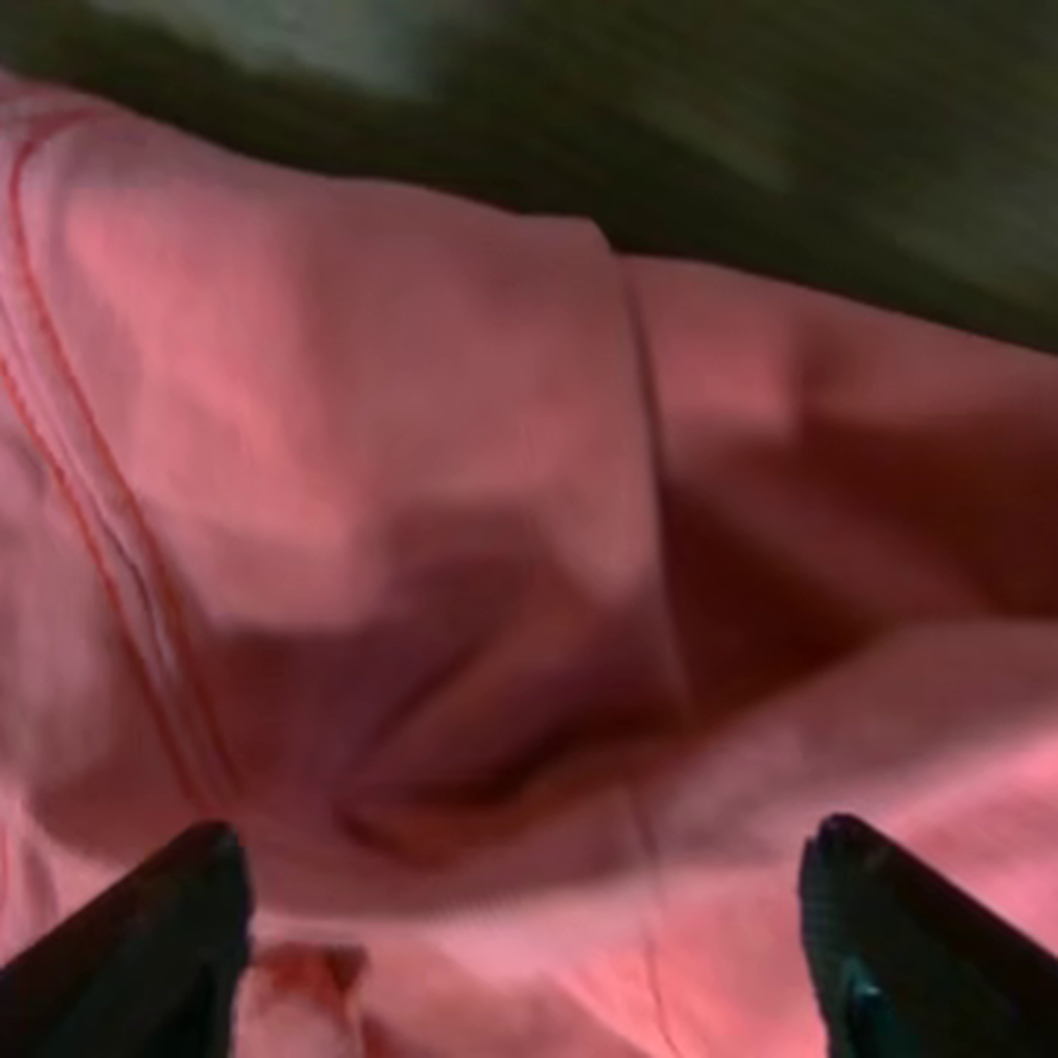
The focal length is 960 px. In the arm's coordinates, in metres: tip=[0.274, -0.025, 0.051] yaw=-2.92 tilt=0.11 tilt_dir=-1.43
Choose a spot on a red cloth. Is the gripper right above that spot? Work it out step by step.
Red cloth: at (498, 556)
Where the gripper would land: (519, 649)
Offset right in the picture ≈ -0.004 m
Offset up in the picture ≈ 0.015 m
Picture right, in the arm's axes = (cos(yaw), sin(yaw)) = (cos(-2.92), sin(-2.92)) = (-0.976, -0.220)
Picture up, in the arm's axes = (-sin(yaw), cos(yaw)) = (0.220, -0.976)
Move = offset right × picture right + offset up × picture up = -0.004 × (-0.976, -0.220) + 0.015 × (0.220, -0.976) = (0.007, -0.014) m
Goal = tip + move = (0.274, -0.025) + (0.007, -0.014) = (0.281, -0.039) m
Distance to move = √(0.007² + (-0.014)²) = 0.016 m
Lined up (within 0.02 m)? 0.016 < 0.02, so yes
